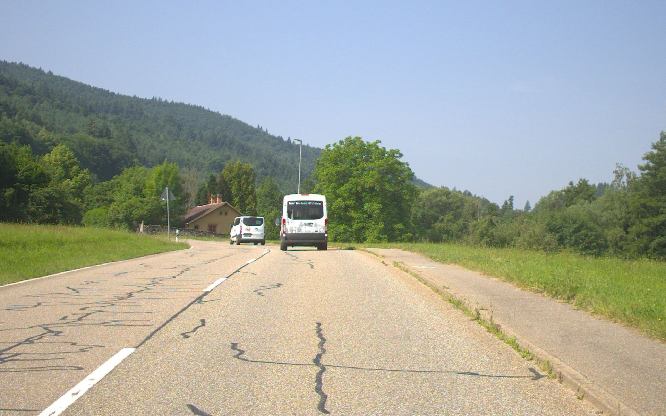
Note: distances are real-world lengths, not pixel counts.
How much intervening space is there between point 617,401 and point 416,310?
776 centimetres

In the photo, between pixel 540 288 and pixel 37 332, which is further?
pixel 540 288

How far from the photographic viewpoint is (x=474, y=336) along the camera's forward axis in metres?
13.0

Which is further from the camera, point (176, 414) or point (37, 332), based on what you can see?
point (37, 332)

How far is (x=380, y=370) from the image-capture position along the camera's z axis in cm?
1034

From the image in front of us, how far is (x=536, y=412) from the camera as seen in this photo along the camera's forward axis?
8.41m

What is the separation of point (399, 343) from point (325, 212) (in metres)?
38.6

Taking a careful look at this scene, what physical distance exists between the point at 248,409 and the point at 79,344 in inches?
160

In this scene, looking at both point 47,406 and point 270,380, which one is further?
point 270,380

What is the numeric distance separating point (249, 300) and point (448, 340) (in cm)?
564

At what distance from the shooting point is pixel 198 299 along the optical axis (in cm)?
1763

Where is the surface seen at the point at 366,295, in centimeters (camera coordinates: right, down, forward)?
(56, 143, 1874)

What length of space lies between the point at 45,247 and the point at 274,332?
2035cm

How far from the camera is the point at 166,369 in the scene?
1033cm

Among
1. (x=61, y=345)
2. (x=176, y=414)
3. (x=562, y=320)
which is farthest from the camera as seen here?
(x=562, y=320)

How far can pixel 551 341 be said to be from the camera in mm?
11913

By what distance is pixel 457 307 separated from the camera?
16404mm

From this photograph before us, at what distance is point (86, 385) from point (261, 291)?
402 inches

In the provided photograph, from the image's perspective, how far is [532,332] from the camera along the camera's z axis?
41.5 feet

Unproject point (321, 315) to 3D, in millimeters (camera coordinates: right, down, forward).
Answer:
(-118, 1419, 15227)

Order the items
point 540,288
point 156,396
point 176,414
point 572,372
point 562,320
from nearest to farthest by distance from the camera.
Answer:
point 176,414
point 156,396
point 572,372
point 562,320
point 540,288

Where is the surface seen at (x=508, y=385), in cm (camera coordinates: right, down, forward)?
(144, 146, 963)

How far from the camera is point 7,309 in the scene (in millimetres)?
16167
